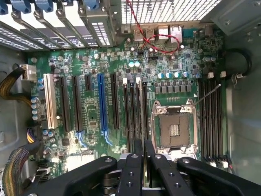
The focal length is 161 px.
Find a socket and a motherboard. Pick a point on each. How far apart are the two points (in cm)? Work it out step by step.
Socket: at (175, 128), depth ≈ 27.1 cm
Motherboard: at (91, 116), depth ≈ 26.8 cm
Gap in the image plane ≈ 14.1 cm
Depth gap = 27.1 - 26.8 = 0.3 cm
Distance = √(gap in the image plane² + depth gap²) = √(14.1² + 0.3²) = 14.1 cm
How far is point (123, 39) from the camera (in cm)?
26.2
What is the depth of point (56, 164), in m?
0.269
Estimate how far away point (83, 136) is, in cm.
26.9
